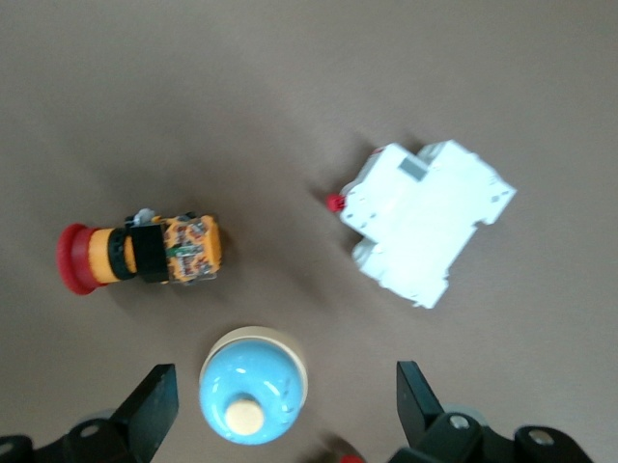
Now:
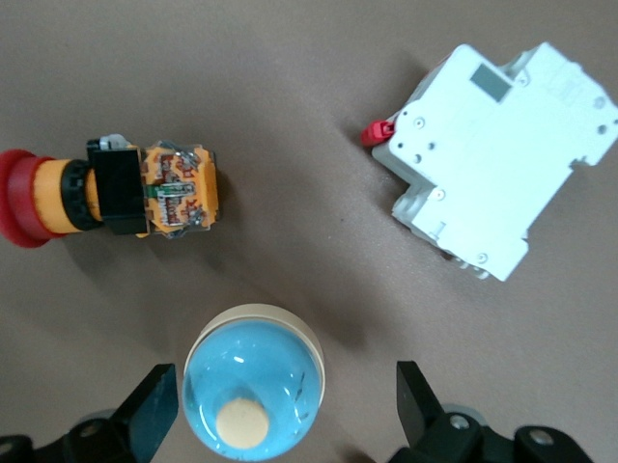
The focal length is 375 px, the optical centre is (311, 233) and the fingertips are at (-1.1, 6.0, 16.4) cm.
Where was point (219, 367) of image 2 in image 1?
[226, 376]
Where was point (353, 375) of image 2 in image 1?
[330, 377]
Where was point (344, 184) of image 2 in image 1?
[315, 234]
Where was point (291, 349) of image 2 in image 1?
[279, 361]
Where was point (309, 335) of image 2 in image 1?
[293, 348]
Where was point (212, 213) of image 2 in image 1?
[217, 263]
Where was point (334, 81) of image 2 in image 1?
[305, 157]
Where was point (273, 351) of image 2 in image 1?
[266, 363]
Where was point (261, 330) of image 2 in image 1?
[256, 347]
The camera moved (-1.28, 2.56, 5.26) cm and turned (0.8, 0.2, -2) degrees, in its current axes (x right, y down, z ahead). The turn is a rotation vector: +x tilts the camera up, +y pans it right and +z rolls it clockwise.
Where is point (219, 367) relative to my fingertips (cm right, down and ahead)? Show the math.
Match in image 1: (226, 376)
Lens distortion: small, but there's too little parallax to triangulate reliably
Depth: about 14.5 cm
Right of the camera = (x - centre x) * depth / focal length = (219 - 311) * 14.5 / 375 = -3.6 cm
Down from the camera = (y - centre y) * depth / focal length = (367 - 233) * 14.5 / 375 = 5.2 cm
From the fingertips = (right, down, depth) - fingertips = (-3.6, 5.2, 14.5) - (-1.1, 6.0, 16.4) = (-2.5, -0.8, -1.9) cm
Would the fingertips close on that exact spot? maybe
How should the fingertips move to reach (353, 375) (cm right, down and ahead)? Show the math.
Match in image 1: (330, 377)
Lens distortion: small
Without the rotation = (330, 377) rotated by (-0.8, -0.2, 2) degrees = (324, 384)
Shift in x = 324 - 353 = -29 px
Pixels from centre = 324 - 311 = 13 px
Depth = (focal length * move right - pixels from centre * move ahead) / shift = (375 * (-1.28) - 13 * 5.26) / (-29) = (-480 - 68.38) / (-29) = -548.38 / (-29) = 18.9 cm
Right of the camera = (x - centre x) * depth / focal length = (353 - 311) * 18.9 / 375 = 2.1 cm
Down from the camera = (y - centre y) * depth / focal length = (375 - 233) * 18.9 / 375 = 7.2 cm
From the fingertips = (right, down, depth) - fingertips = (2.1, 7.2, 18.9) - (-1.1, 6.0, 16.4) = (3.2, 1.2, 2.5) cm
Would the fingertips close on that exact spot? no
